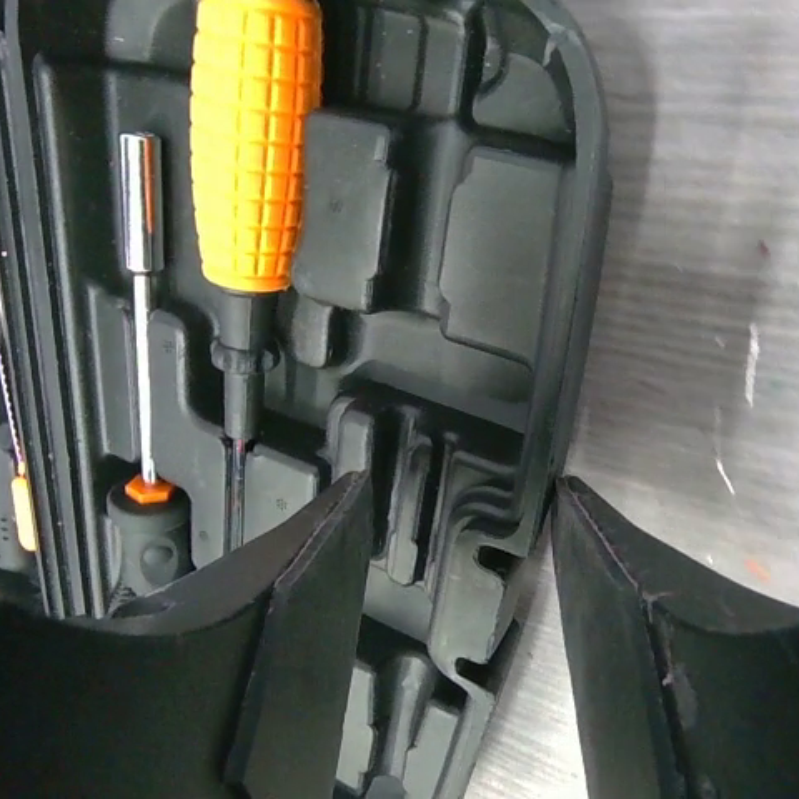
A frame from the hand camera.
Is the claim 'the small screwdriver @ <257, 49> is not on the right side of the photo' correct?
yes
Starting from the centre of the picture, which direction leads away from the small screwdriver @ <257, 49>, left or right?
right
